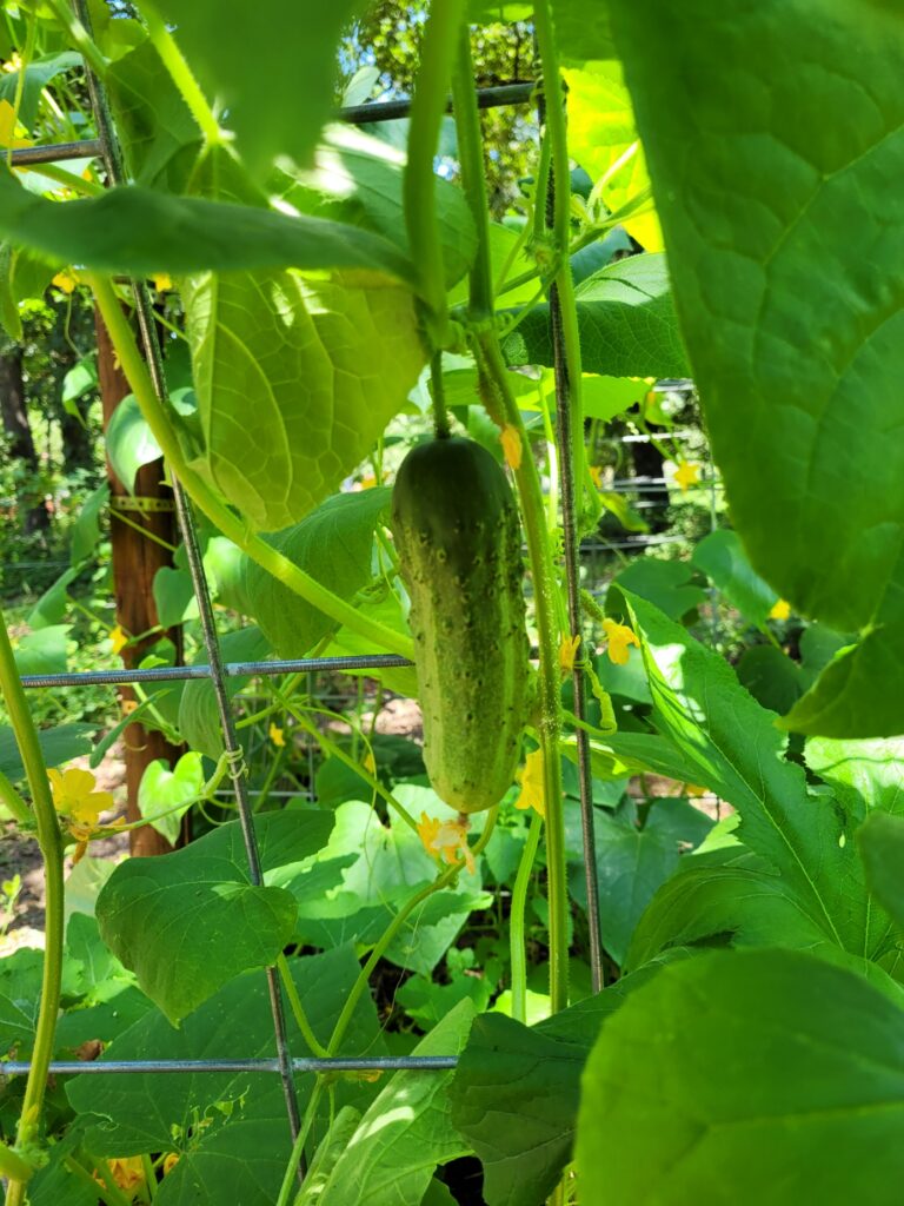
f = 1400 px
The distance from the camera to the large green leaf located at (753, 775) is 629 millimeters.
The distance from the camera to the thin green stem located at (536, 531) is 508 millimeters.
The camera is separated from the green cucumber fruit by 465 millimeters.
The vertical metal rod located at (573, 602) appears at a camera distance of 570 millimeters.
